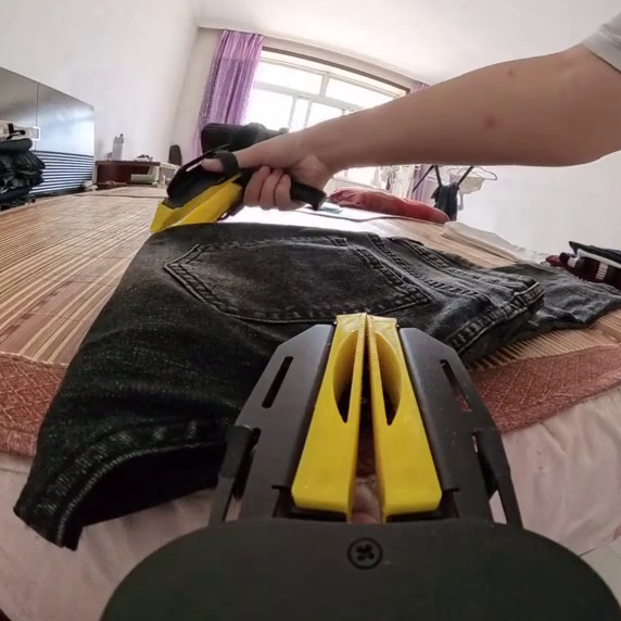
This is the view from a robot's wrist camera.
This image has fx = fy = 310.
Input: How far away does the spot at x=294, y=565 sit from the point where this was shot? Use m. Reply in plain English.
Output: It's 0.05 m away.
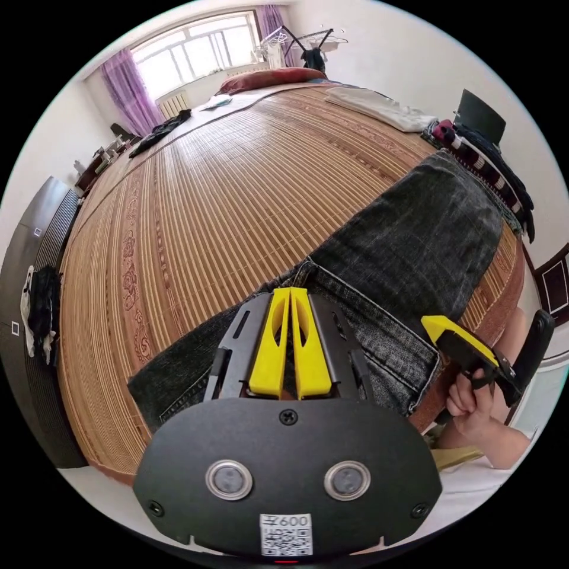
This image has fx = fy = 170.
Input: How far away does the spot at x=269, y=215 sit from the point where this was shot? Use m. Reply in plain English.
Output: It's 0.37 m away.
